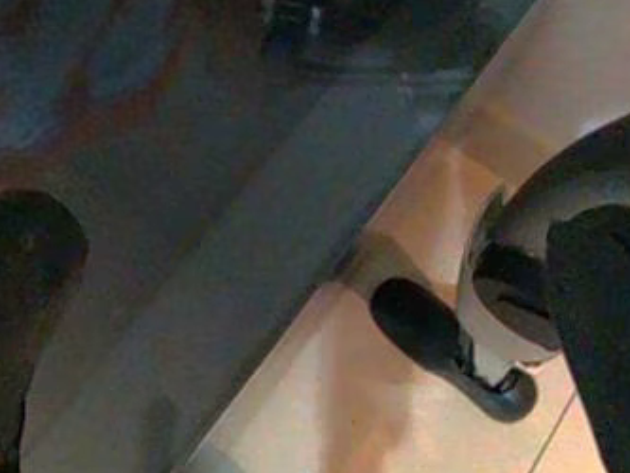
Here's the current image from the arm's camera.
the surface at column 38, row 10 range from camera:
9.8 inches
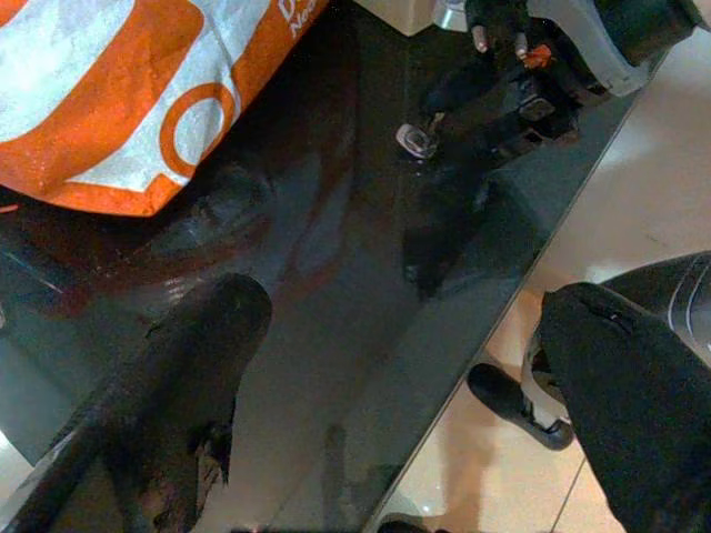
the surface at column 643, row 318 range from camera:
3.1 inches
